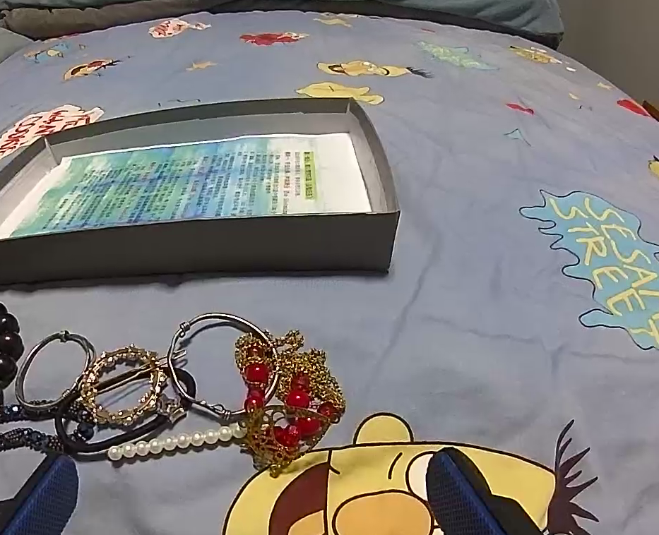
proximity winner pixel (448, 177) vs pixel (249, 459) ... pixel (249, 459)
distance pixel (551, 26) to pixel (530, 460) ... 127.8 centimetres
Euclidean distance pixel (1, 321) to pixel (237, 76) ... 45.5 centimetres
